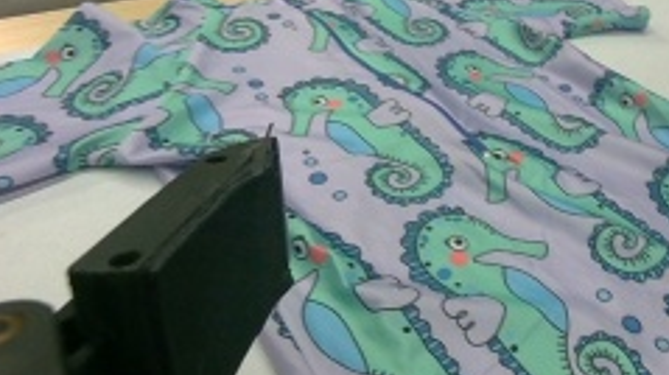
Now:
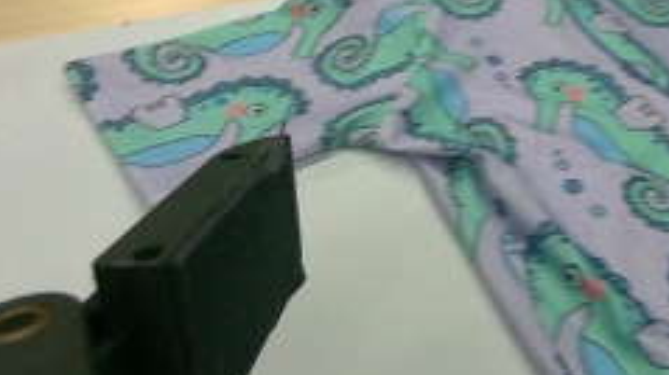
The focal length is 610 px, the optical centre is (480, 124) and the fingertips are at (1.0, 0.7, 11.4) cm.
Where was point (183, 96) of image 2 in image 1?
out of view
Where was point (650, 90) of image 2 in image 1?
[403, 94]
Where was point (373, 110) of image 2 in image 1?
[115, 131]
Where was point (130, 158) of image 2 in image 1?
out of view
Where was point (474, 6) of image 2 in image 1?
[241, 41]
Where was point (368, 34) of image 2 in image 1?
[124, 70]
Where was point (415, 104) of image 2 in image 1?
[162, 123]
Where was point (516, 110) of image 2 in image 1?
[271, 122]
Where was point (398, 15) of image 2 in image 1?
[161, 51]
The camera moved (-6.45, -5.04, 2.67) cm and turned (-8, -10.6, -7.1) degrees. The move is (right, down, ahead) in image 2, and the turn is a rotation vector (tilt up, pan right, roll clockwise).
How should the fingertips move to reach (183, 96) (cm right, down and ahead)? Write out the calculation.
In image 1: out of view, so can't triangulate
Depth: about 29.3 cm
Right of the camera = (x - centre x) * depth / focal length = (183 - 480) * 29.3 / 610 = -14.3 cm
Down from the camera = (y - centre y) * depth / focal length = (96 - 124) * 29.3 / 610 = -1.3 cm
Offset = (right, down, depth) - fingertips = (-14.3, -1.3, 29.3) - (1.0, 0.7, 11.4) = (-15.3, -2.0, 17.9) cm
Between the fingers? no
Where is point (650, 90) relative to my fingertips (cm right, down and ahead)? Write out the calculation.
In image 1: (403, 94)
Lens distortion: small
With the camera's turn undone = (403, 94) rotated by (8, 10.6, 7.1) degrees = (526, 5)
Shift in x = 526 - 650 = -124 px
Pixels from centre = 526 - 480 = 46 px
Depth = (focal length * move right - pixels from centre * move ahead) / shift = (610 * (-6.45) - 46 * 2.67) / (-124) = (-3934.5 - 122.82) / (-124) = -4057.32 / (-124) = 32.7 cm
Right of the camera = (x - centre x) * depth / focal length = (650 - 480) * 32.7 / 610 = 9.1 cm
Down from the camera = (y - centre y) * depth / focal length = (90 - 124) * 32.7 / 610 = -1.8 cm
Offset = (right, down, depth) - fingertips = (9.1, -1.8, 32.7) - (1.0, 0.7, 11.4) = (8.1, -2.5, 21.3) cm
Between the fingers? no
